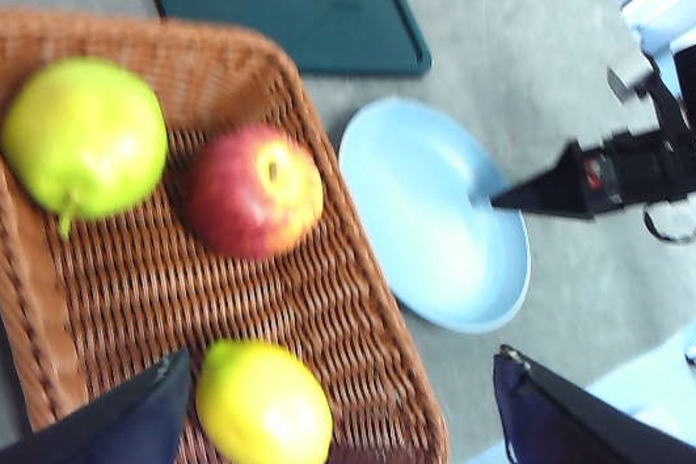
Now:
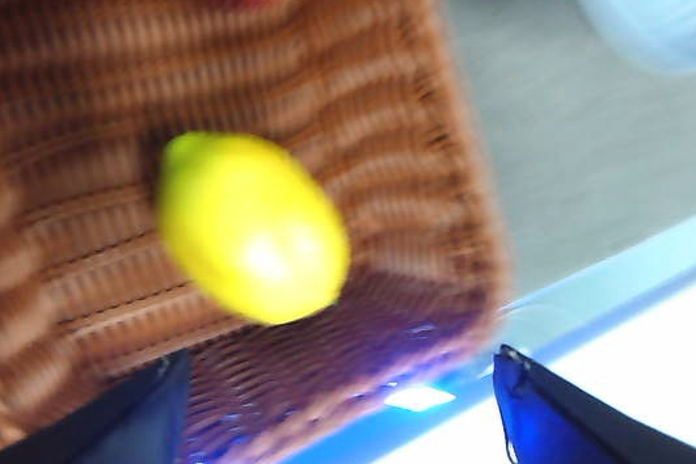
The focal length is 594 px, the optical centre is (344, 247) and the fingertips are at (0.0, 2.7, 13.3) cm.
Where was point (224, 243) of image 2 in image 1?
[251, 413]
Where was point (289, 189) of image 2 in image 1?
[294, 373]
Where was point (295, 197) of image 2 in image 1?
[299, 379]
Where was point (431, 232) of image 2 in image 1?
[388, 406]
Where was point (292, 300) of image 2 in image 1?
[298, 457]
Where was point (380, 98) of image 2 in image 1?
[346, 311]
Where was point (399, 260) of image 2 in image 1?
[366, 434]
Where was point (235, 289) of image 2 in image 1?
[258, 448]
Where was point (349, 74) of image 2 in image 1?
[323, 296]
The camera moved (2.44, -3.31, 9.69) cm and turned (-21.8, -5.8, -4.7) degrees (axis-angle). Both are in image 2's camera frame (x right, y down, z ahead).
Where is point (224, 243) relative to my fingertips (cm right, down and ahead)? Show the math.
Match in image 1: (251, 413)
Lens distortion: small
Without the rotation = (251, 413) rotated by (21.8, 5.8, 4.7) degrees = (311, 177)
Parallax in x = 311 - 224 = 87 px
Pixels from centre = 311 - 344 = -33 px
Depth = (focal length · move right - pixels from centre · move ahead) / parallax = (594 · 2.44 - (-33) · 9.69) / 87 = (1449.36 - (-319.77)) / 87 = 1769.13 / 87 = 20.3 cm
Right of the camera = (x - centre x) · depth / focal length = (224 - 344) · 20.3 / 594 = -4.1 cm
Down from the camera = (y - centre y) · depth / focal length = (243 - 247) · 20.3 / 594 = -0.1 cm
Offset = (right, down, depth) - fingertips = (-4.1, -0.1, 20.3) - (0.0, 2.7, 13.3) = (-4.1, -2.8, 7.0) cm
Between the fingers? no
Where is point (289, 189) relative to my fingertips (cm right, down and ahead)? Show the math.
Match in image 1: (294, 373)
Lens distortion: small
Without the rotation = (294, 373) rotated by (21.8, 5.8, 4.7) degrees = (354, 142)
Parallax in x = 354 - 289 = 65 px
Pixels from centre = 354 - 344 = 10 px
Depth = (focal length · move right - pixels from centre · move ahead) / parallax = (594 · 2.44 - 10 · 9.69) / 65 = (1449.36 - 96.9) / 65 = 1352.46 / 65 = 20.8 cm
Right of the camera = (x - centre x) · depth / focal length = (289 - 344) · 20.8 / 594 = -1.9 cm
Down from the camera = (y - centre y) · depth / focal length = (189 - 247) · 20.8 / 594 = -2.0 cm
Offset = (right, down, depth) - fingertips = (-1.9, -2.0, 20.8) - (0.0, 2.7, 13.3) = (-1.9, -4.7, 7.5) cm
Between the fingers? no
